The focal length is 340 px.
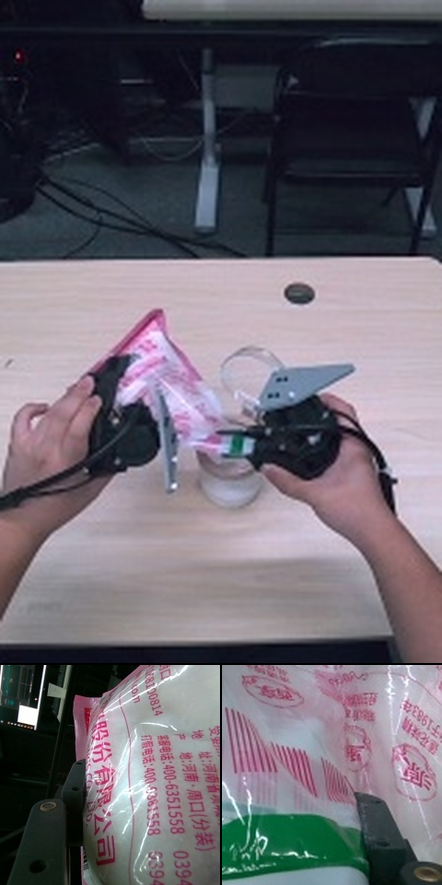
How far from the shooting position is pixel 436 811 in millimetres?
150

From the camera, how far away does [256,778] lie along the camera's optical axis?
0.264ft

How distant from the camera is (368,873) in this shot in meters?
0.082

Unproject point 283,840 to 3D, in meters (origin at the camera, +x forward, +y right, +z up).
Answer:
(0.074, -0.011, -0.015)

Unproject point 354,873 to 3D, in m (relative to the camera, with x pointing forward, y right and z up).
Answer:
(0.077, 0.005, -0.023)

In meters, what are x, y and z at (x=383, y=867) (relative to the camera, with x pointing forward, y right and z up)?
(0.082, 0.013, -0.023)

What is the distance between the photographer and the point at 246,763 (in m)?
0.082

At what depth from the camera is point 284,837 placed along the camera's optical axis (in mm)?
75

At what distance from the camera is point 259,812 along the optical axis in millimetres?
76

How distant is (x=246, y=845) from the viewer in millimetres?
71

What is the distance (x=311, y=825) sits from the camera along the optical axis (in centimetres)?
8.0

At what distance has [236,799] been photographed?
76mm
